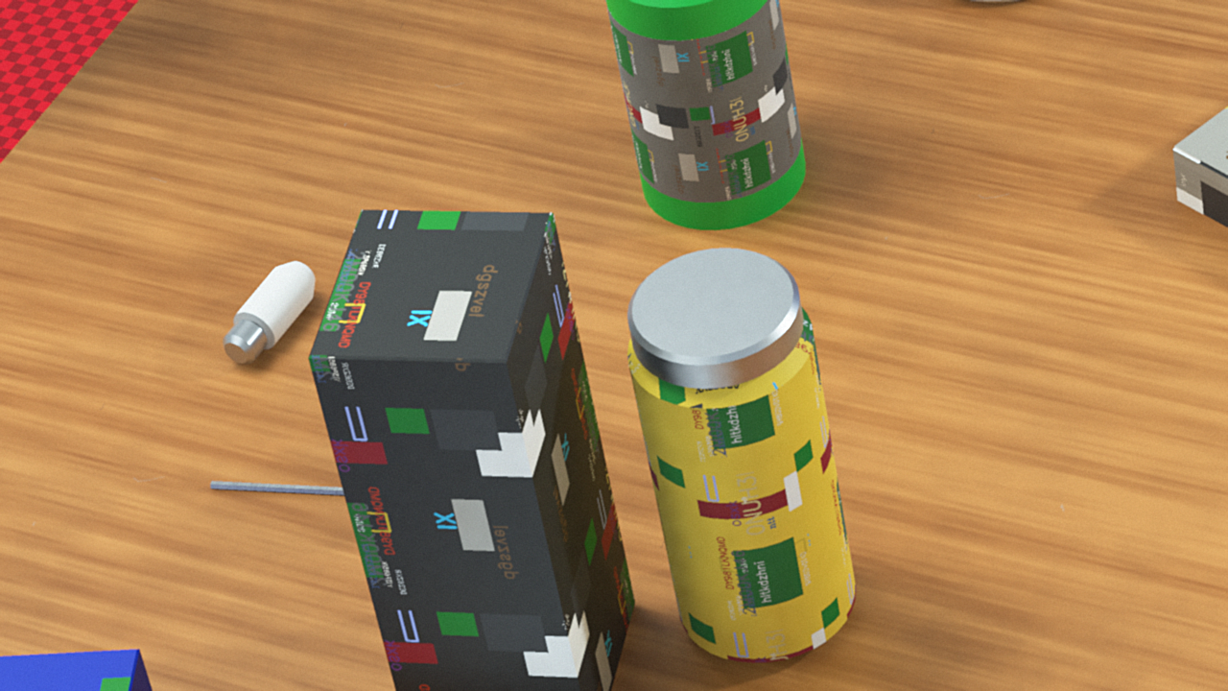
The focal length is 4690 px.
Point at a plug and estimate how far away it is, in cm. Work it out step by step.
Position in the image: (270, 312)
Opposite edges: (230, 358), (307, 267)
Size in pixels = √((307 − 230)² + (358 − 267)²) = 119 px
True size ≈ 5.1 cm
Distance from the camera = focal length × true size / size in pixels = 4690 × 5.1 / 119 = 201.0 cm
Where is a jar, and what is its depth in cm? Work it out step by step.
Position in the image: (741, 455)
Opposite edges: (651, 470), (830, 440)
Size in pixels = √((830 − 651)² + (470 − 440)²) = 181 px
True size ≈ 6.4 cm
Distance from the camera = focal length × true size / size in pixels = 4690 × 6.4 / 181 = 165.8 cm
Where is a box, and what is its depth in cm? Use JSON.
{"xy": [473, 454], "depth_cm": 160.0}
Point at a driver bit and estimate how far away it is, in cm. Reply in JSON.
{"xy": [276, 488], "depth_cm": 182.1}
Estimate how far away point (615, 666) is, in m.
1.720
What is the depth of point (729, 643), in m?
1.704
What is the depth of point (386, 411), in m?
1.594
